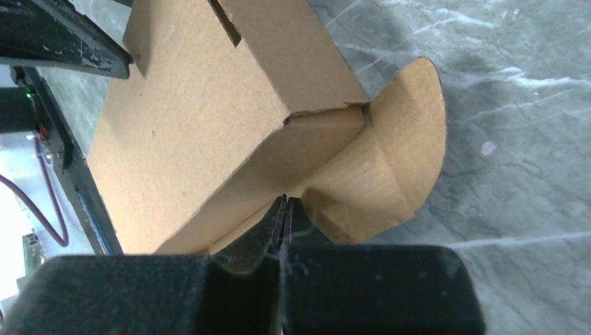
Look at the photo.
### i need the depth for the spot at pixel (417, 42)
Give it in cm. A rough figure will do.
11

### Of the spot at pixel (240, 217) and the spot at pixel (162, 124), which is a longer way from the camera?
spot at pixel (240, 217)

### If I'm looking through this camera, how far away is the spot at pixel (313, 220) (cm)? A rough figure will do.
15

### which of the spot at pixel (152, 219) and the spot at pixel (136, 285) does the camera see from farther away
spot at pixel (152, 219)

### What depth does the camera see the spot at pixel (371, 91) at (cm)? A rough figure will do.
13

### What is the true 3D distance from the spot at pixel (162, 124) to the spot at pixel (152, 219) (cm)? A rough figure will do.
6

